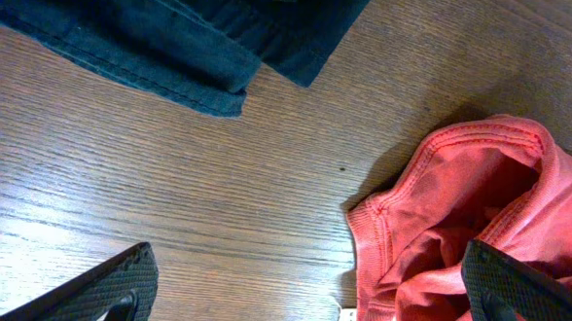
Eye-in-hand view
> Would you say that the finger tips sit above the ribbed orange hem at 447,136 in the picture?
No.
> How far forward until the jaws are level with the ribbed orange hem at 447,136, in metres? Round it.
Roughly 0.08 m ahead of the tips.
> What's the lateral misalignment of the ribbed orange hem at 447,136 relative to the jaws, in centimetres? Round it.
Something like 7 cm right.
